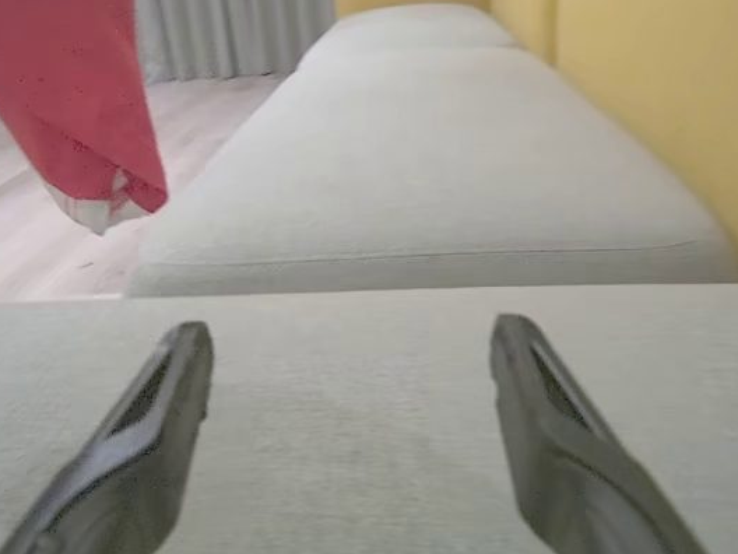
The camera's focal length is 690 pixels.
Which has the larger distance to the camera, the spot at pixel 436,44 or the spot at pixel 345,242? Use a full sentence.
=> Given the spot at pixel 436,44 and the spot at pixel 345,242, the farther one from the lens is the spot at pixel 436,44.
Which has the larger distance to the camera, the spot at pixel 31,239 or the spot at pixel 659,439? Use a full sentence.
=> Given the spot at pixel 31,239 and the spot at pixel 659,439, the farther one from the lens is the spot at pixel 31,239.
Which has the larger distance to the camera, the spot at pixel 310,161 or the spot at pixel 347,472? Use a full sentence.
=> Given the spot at pixel 310,161 and the spot at pixel 347,472, the farther one from the lens is the spot at pixel 310,161.
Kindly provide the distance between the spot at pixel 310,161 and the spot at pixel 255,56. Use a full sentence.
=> distance from the spot at pixel 310,161 to the spot at pixel 255,56 is roughly 311.6 cm
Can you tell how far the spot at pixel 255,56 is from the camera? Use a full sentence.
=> The spot at pixel 255,56 lies at roughly 365.4 cm from the camera.
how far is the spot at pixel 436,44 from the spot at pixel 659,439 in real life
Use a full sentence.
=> The Euclidean distance from the spot at pixel 659,439 to the spot at pixel 436,44 measures 143.9 cm.
